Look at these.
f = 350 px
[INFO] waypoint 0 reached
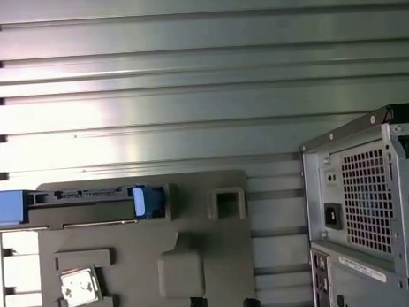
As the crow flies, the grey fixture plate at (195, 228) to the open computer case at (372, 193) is 0.173 meters.
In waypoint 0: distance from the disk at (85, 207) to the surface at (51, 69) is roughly 0.227 meters
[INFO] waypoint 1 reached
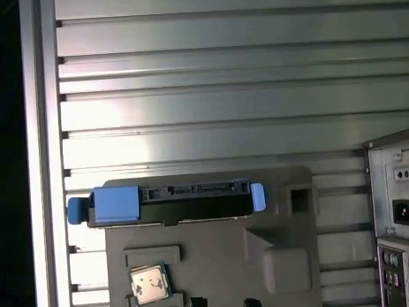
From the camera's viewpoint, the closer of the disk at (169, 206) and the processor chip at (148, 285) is the disk.
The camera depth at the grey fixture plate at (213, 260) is 0.351 meters.
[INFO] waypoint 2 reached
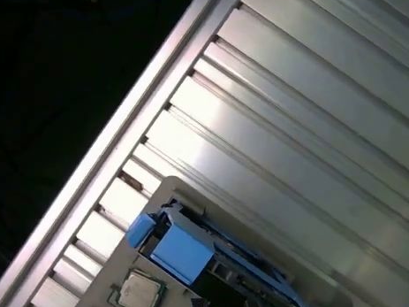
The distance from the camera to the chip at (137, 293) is 0.309 meters.
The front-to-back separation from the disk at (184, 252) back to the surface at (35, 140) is 0.979 meters.
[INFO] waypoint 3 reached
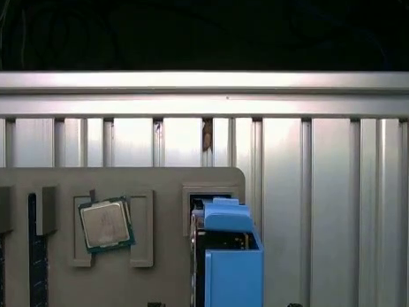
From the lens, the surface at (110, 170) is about 0.273 meters away.
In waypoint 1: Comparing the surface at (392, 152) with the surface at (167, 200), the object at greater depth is the surface at (392, 152).
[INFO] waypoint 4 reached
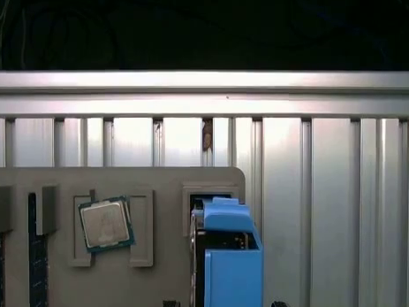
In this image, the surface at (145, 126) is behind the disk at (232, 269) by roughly 0.165 meters.
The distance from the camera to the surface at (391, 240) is 0.278 meters.
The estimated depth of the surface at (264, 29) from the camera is 1.032 meters.
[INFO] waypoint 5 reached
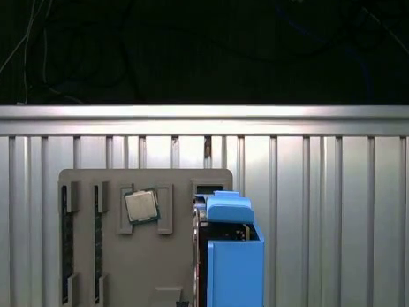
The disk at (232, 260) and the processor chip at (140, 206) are 0.299 meters apart.
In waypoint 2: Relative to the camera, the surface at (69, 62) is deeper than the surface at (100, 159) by 0.826 meters.
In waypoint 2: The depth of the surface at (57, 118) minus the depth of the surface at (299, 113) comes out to 0.816 meters.
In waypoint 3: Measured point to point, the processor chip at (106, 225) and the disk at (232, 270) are 0.162 meters apart.
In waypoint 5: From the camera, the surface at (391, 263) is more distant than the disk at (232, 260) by 0.303 meters.
